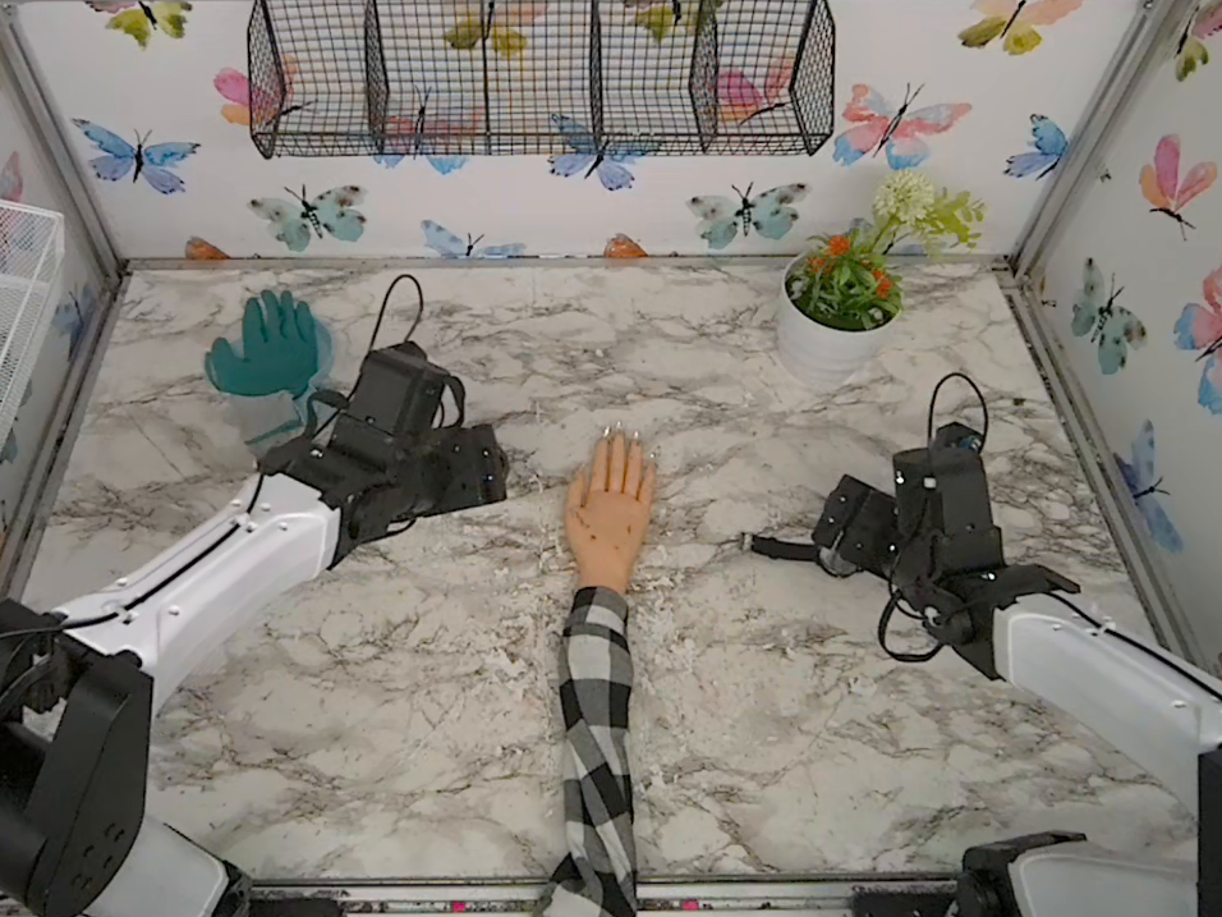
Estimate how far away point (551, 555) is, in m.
0.976
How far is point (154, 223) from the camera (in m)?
1.220
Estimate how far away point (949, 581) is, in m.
0.671
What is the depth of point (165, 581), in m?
0.506
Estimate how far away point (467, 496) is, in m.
0.788
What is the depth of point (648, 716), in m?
0.873
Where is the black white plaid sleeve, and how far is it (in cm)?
(597, 875), 74.5 cm
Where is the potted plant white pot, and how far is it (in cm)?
(843, 292), 99.8 cm
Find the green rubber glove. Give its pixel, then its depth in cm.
(284, 348), 113.9 cm
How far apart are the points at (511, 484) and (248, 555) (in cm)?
50.2
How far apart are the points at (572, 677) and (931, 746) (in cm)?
32.7
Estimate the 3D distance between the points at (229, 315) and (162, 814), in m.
0.569
